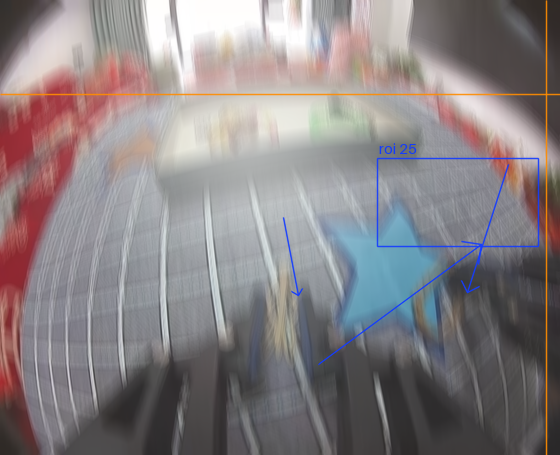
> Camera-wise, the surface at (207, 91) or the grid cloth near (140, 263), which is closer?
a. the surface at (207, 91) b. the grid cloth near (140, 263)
b.
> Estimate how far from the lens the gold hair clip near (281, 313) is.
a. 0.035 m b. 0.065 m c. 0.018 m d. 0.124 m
d.
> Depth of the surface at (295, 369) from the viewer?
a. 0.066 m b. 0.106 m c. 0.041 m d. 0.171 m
b.
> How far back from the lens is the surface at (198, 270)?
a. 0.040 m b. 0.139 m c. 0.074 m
b.
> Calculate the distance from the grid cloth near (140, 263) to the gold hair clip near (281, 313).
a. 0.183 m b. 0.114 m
b.
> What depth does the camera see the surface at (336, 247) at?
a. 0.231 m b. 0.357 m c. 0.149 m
c.
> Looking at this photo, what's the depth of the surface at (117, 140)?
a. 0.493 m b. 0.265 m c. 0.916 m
b.
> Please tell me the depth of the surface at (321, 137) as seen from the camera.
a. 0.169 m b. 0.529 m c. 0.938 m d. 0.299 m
a.
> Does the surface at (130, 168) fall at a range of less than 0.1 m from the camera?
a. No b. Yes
a.
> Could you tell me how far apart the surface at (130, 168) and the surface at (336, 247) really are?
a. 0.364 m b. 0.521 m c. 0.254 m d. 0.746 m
c.
